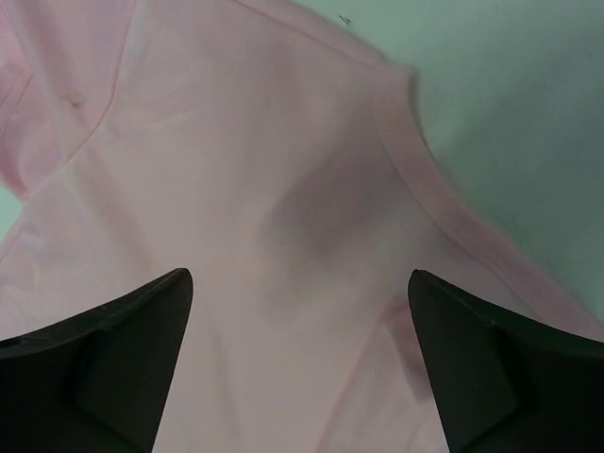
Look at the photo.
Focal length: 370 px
Moving straight along its axis, the tool tip reaches the level of the pink cloth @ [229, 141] after 7.2cm.
Lining my fingers up with the pink cloth takes a sideways move of 3.3cm to the left.
